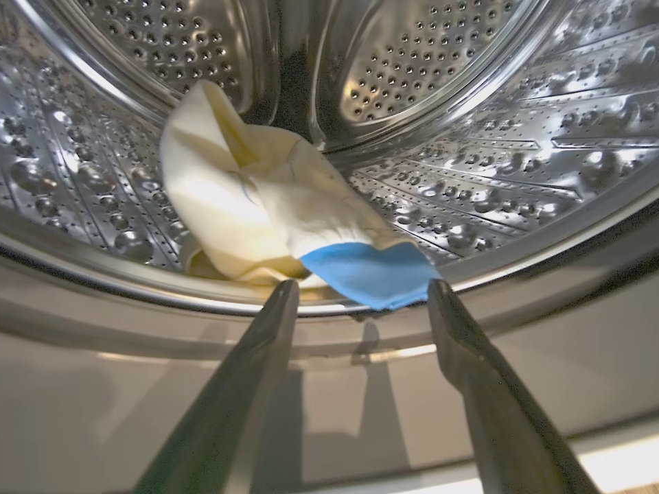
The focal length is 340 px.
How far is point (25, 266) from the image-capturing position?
146mm

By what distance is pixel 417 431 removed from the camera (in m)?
0.132

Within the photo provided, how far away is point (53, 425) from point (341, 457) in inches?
3.90

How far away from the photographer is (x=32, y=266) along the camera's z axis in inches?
5.82

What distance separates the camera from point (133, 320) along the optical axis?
0.495ft

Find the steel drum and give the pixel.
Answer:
(543, 158)

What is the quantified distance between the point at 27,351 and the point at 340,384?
12.0 centimetres

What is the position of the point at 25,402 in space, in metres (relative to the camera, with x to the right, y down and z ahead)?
(-0.102, 0.052, 0.118)

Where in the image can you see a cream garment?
(248, 199)

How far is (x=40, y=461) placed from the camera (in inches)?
4.24

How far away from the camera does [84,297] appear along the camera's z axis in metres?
0.152

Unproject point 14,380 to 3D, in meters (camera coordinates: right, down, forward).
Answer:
(-0.108, 0.046, 0.121)

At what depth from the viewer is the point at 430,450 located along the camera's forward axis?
12.5 centimetres

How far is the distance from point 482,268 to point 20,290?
0.654ft

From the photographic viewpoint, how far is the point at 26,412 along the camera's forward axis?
11.6 cm

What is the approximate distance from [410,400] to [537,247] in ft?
0.296
